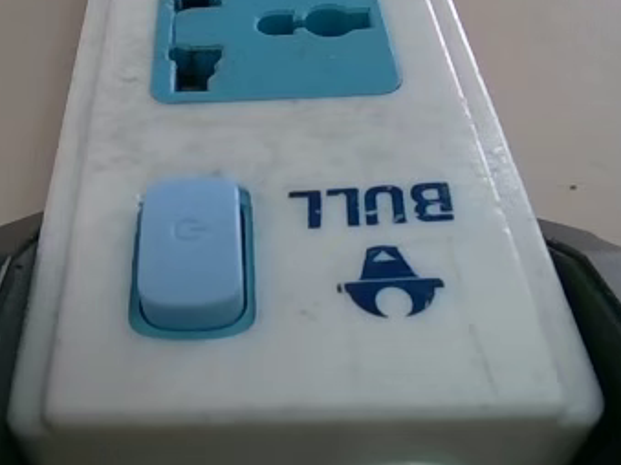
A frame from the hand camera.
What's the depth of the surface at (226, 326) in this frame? 0.072 m
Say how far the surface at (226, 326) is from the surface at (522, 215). 0.035 m
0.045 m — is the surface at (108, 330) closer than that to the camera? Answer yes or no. no
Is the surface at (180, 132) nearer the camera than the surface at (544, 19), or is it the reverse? the surface at (180, 132)
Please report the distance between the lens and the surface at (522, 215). 0.082 m
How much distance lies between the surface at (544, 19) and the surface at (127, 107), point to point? 0.116 m
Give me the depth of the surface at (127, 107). 0.091 m
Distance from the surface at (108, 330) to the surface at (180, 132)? 0.029 m
